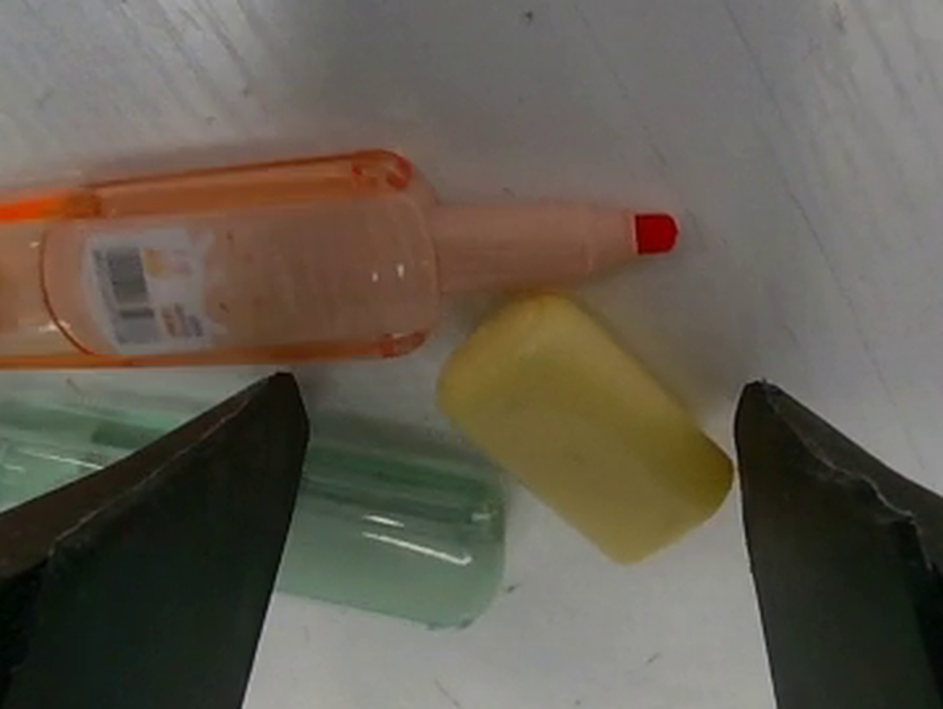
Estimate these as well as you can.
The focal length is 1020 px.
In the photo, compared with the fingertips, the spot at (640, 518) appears lower.
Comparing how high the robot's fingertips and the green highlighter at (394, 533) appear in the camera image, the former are higher.
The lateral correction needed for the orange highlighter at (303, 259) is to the left.
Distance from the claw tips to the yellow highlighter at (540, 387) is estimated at 18 mm.
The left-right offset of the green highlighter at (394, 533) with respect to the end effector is 18 mm to the left.
